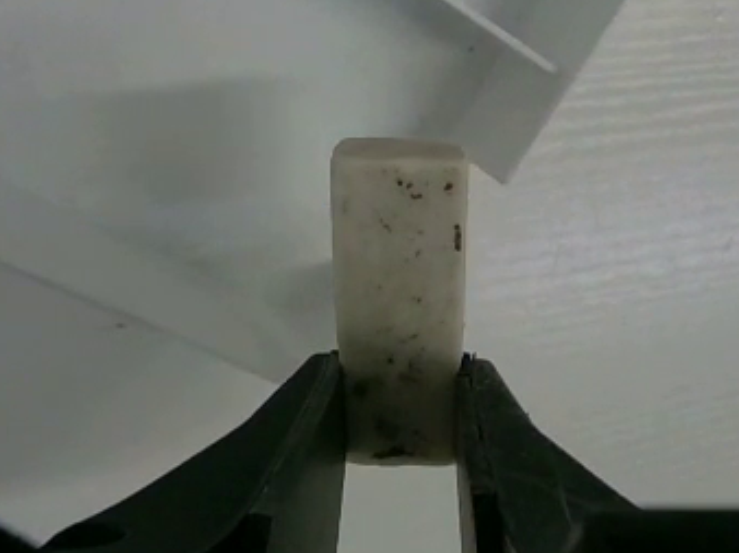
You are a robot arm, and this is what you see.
The spot at pixel (283, 309) or the speckled off-white block eraser at (401, 293): which one is farther away from the camera? Answer in a sentence. Answer: The spot at pixel (283, 309) is further.
Is the spot at pixel (733, 241) more remote from the camera than the spot at pixel (20, 171)? (yes/no) Answer: yes
From this vantage point, how far off is the spot at pixel (235, 99)? [m] Tell me briefly. Answer: Roughly 0.18 m from the viewpoint.
Estimate the camera's range to the spot at pixel (431, 366). [m] Tell me briefly. Answer: 0.14 m or so.
